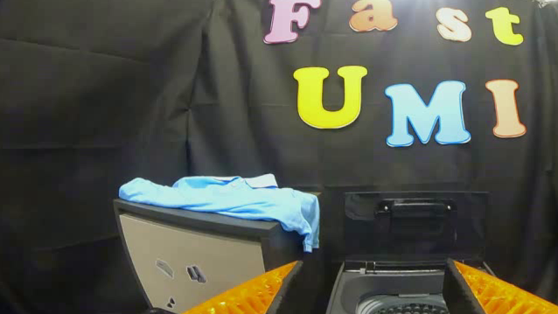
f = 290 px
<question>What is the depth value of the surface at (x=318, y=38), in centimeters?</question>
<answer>122.9</answer>
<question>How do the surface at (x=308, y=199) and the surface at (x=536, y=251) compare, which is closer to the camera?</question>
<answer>surface at (x=308, y=199)</answer>
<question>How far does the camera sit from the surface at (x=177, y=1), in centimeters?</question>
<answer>111.6</answer>
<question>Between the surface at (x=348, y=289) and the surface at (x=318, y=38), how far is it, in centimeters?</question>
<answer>117.6</answer>
